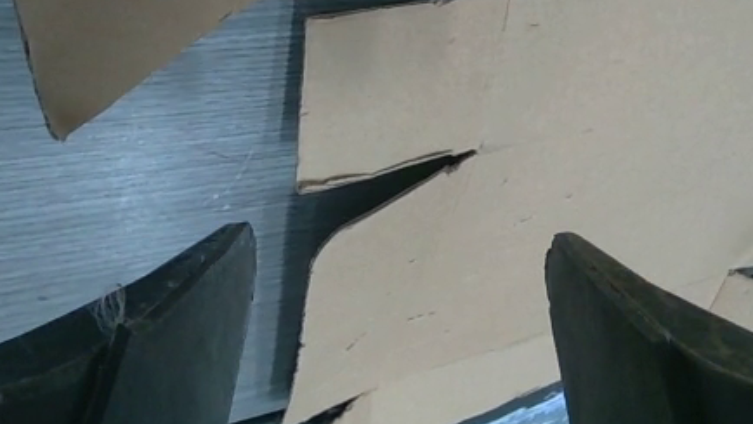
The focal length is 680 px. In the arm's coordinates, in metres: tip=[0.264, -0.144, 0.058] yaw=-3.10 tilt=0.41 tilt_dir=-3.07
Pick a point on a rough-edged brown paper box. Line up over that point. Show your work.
Rough-edged brown paper box: pixel (705, 86)
Spot straight below the gripper: (333, 112)
Error right in the picture: about 0.143 m
Error up in the picture: about -0.048 m, after correcting for the viewing angle (in raw pixels, the point is above the landing spot)
Picture right, in the arm's axes = (cos(yaw), sin(yaw)) = (cos(-3.10), sin(-3.10)) = (-0.999, -0.042)
Picture up, in the arm's axes = (-sin(yaw), cos(yaw)) = (0.042, -0.999)
Move = error right * picture right + error up * picture up = 0.143 * (-0.999, -0.042) + (-0.048) * (0.042, -0.999) = (-0.145, 0.042) m
Goal = tip + move = (0.264, -0.144) + (-0.145, 0.042) = (0.119, -0.102) m
Distance to move = sqrt((-0.145)^2 + 0.042^2) = 0.151 m
Lined up before the move (within 0.02 m)? 0.151 >= 0.02, so no
